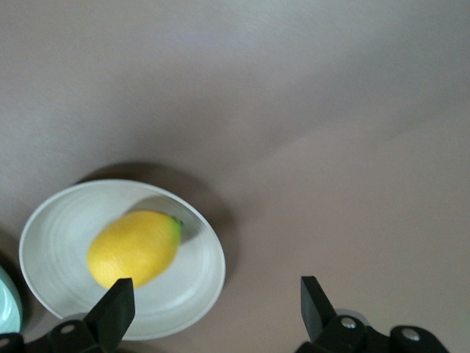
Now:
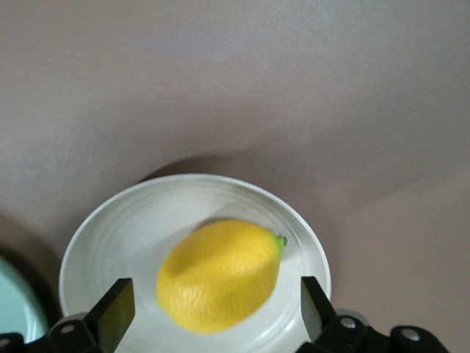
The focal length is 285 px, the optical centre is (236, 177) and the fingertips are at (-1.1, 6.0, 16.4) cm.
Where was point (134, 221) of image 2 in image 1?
[75, 213]
